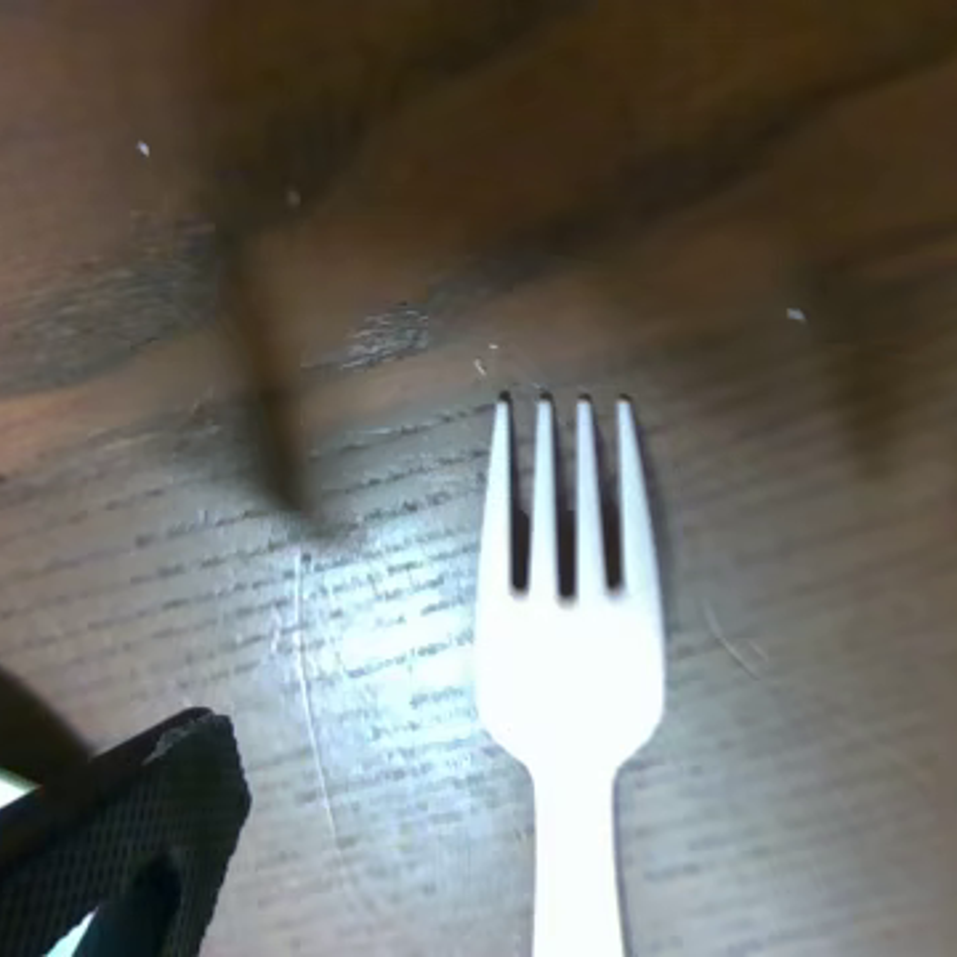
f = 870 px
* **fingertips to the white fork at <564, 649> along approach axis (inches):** 0.9
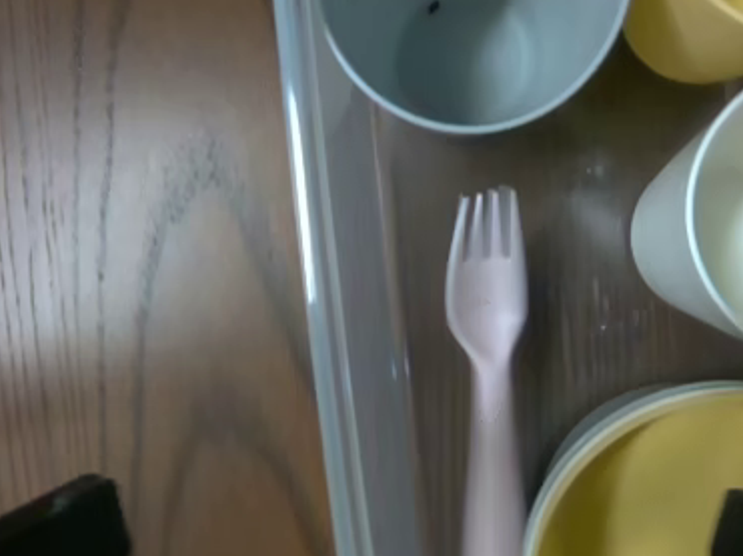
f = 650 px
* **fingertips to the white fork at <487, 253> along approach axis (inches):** 5.8
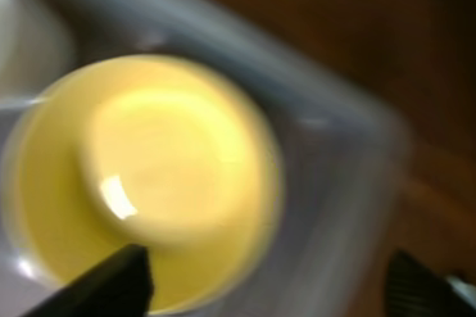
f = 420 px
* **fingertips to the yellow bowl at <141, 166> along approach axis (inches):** 4.9
